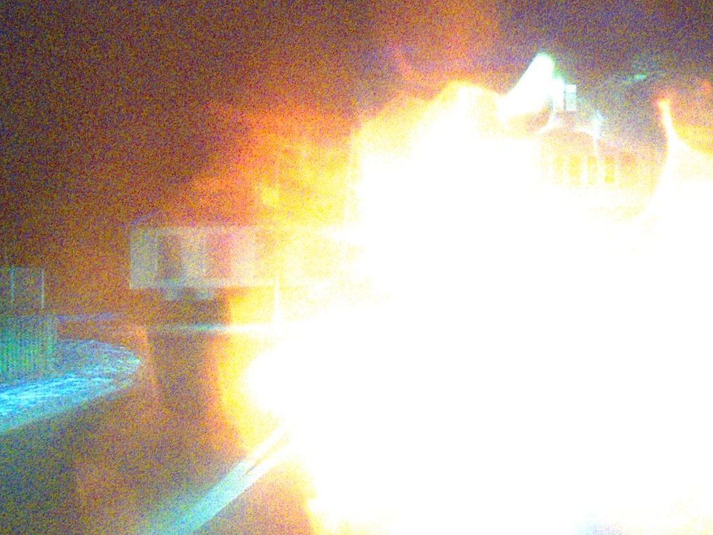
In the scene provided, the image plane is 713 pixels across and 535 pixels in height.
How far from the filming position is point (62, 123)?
69.0 metres

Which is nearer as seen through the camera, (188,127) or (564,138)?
(564,138)

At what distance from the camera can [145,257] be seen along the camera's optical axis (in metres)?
52.4

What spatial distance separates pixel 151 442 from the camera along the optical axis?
37.4ft

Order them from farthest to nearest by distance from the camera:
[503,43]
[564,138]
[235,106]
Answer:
[235,106] > [503,43] > [564,138]

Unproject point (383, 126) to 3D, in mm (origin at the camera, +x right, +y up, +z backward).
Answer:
(1236, 6004, -50837)

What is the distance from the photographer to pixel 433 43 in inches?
2056

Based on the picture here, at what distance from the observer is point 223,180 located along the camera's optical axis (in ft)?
227

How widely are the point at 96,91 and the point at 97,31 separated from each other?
9.88 meters

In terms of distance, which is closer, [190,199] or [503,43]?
[503,43]

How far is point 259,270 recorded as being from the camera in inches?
2010

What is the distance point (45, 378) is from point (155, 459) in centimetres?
719

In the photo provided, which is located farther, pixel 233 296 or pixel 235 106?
pixel 235 106

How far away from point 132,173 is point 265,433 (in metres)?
59.1

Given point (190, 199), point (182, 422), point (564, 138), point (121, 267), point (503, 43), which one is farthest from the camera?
point (190, 199)

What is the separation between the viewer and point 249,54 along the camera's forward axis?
7727 cm

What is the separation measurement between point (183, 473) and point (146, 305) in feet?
139

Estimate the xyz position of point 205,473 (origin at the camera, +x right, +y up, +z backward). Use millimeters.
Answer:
(-1197, -1571, -9258)

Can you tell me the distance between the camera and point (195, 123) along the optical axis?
7147 cm

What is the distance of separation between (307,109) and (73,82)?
14.5 metres

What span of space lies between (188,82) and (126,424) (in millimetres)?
57907

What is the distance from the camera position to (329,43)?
76.4 metres

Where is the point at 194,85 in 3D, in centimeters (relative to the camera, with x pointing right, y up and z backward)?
(-954, 1029, -6893)
